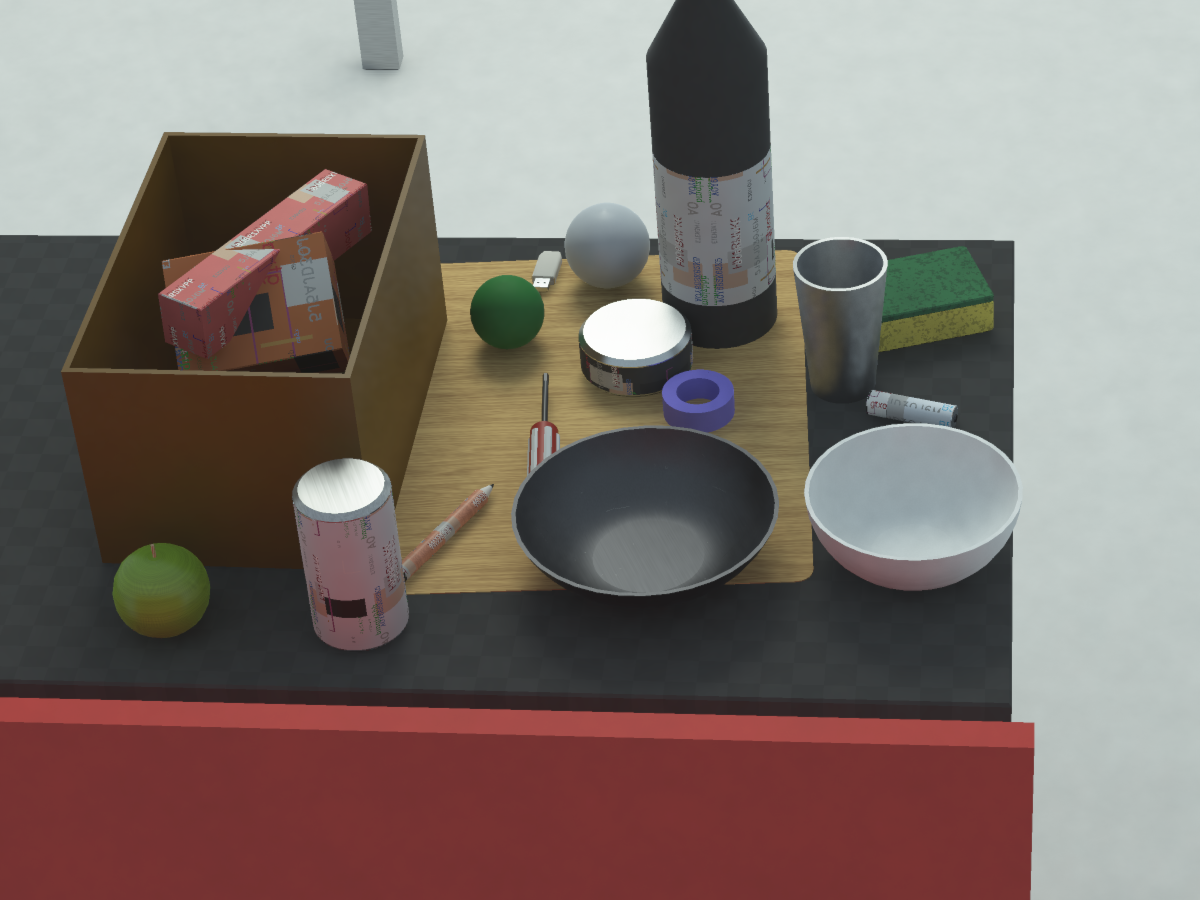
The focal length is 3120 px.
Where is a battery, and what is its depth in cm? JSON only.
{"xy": [911, 409], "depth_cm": 227.1}
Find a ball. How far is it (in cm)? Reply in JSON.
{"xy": [507, 312], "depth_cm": 234.8}
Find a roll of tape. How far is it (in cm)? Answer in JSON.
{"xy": [698, 389], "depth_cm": 231.7}
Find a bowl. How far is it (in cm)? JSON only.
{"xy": [913, 504], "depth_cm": 219.5}
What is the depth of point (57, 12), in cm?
405.6
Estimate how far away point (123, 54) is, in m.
3.961
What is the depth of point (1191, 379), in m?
3.283
